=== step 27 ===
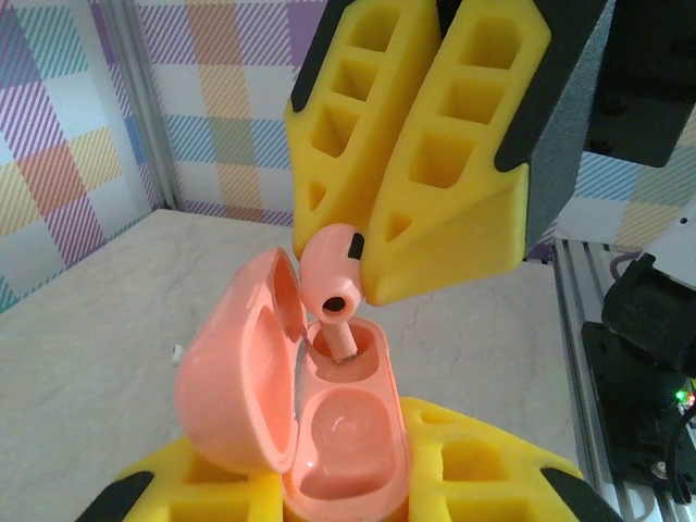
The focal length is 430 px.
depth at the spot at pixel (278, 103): 721 millimetres
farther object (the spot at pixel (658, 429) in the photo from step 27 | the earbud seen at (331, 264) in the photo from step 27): The spot at pixel (658, 429) in the photo from step 27
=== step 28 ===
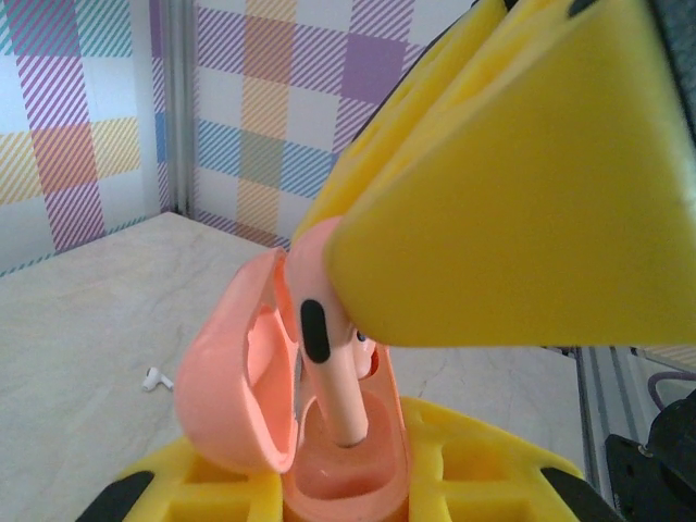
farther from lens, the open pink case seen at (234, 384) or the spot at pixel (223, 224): The spot at pixel (223, 224)
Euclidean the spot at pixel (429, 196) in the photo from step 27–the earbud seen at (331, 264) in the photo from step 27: 22 millimetres
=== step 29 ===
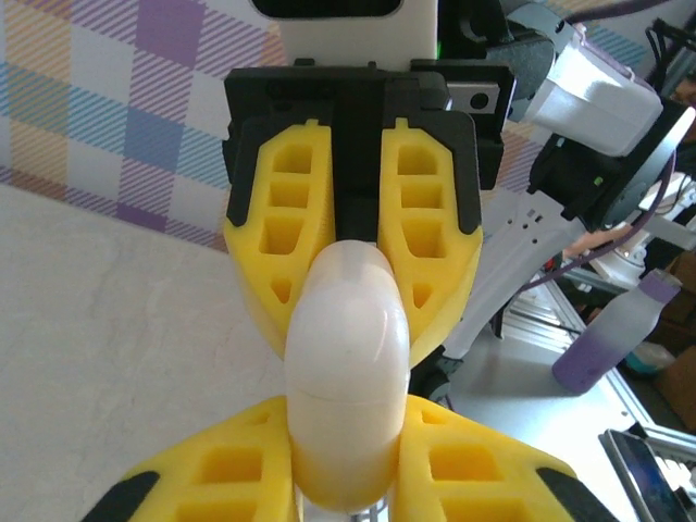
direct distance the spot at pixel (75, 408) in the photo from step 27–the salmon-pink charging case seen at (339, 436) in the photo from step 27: 467 millimetres
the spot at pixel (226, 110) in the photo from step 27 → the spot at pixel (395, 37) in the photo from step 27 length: 738 millimetres
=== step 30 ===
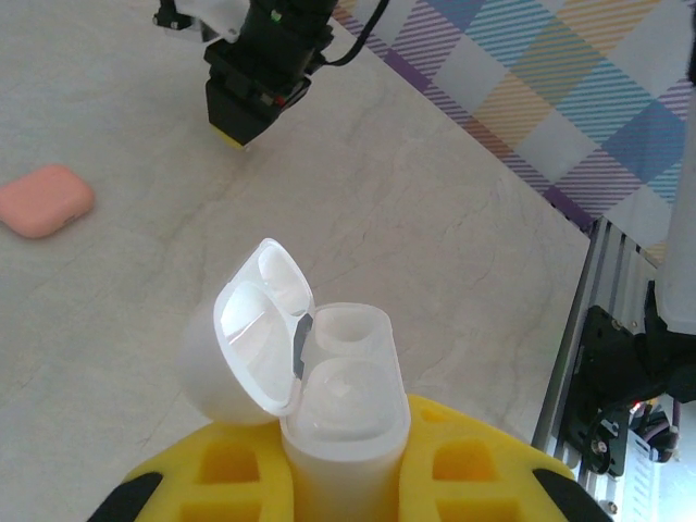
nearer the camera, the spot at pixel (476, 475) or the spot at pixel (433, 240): The spot at pixel (476, 475)
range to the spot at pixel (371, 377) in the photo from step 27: 85 millimetres
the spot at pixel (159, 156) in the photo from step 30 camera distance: 386 millimetres
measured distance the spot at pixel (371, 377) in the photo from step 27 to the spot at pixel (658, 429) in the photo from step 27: 436 millimetres
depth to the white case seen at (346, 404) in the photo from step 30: 72 millimetres
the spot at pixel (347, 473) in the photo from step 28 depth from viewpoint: 70 millimetres
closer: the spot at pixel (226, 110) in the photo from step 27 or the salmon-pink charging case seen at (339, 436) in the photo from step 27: The salmon-pink charging case seen at (339, 436) in the photo from step 27
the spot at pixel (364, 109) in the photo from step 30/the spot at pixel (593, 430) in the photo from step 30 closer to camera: The spot at pixel (593, 430) in the photo from step 30
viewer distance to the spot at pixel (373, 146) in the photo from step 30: 524 millimetres
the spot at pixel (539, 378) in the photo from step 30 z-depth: 439 millimetres
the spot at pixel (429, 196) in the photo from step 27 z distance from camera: 77 millimetres
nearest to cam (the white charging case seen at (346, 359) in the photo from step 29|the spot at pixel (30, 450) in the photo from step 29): The white charging case seen at (346, 359) in the photo from step 29
